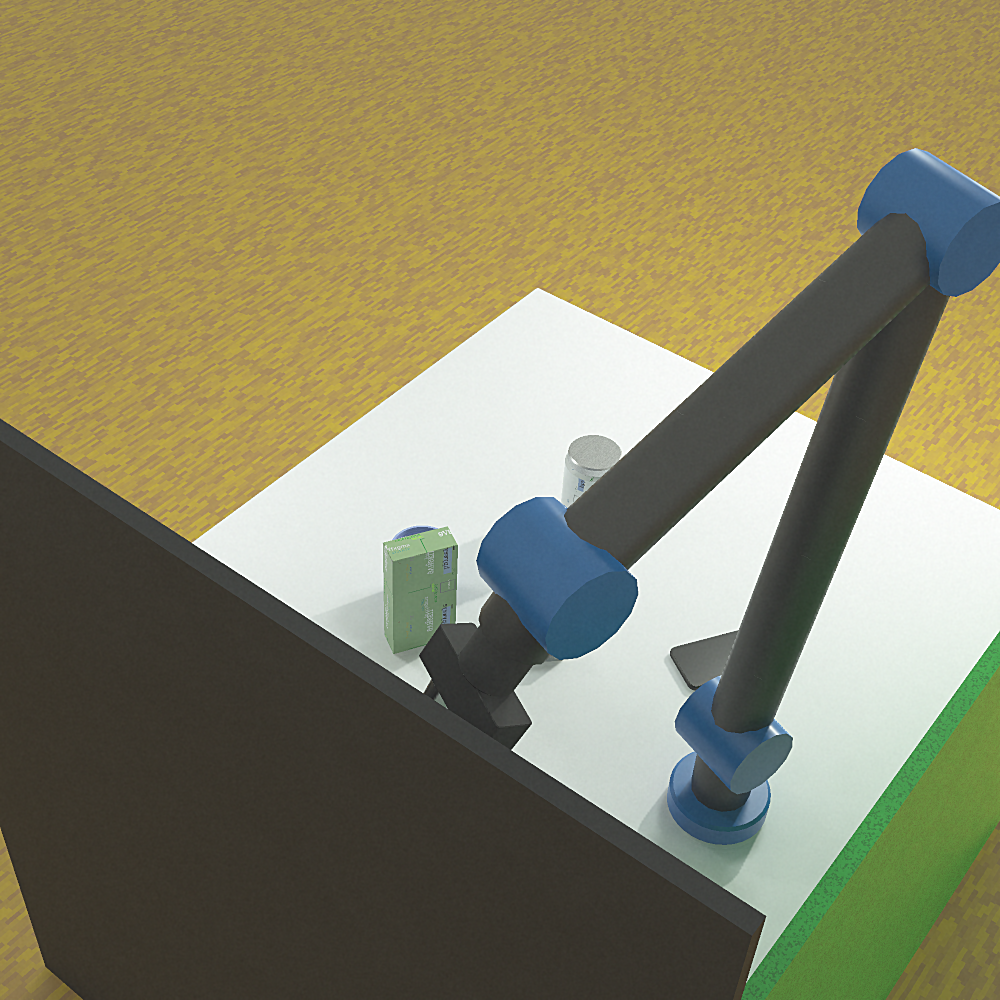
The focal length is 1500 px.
1. Quick one: pixel (59,649) nearer the lens than the box seen at (419,587)?
Yes
2. Quick one: pixel (687,661) nearer the lens than pixel (790,657)?
No
3. Quick one: pixel (674,816) nearer the lens than pixel (597,641)?
No
4. Quick one: pixel (786,706) nearer the lens than pixel (439,914)?
No
5. Kindly provide the distance between pixel (790,657) and pixel (786,706). Report lengths in meters. A rough figure will do. Leave out the unit.
0.3
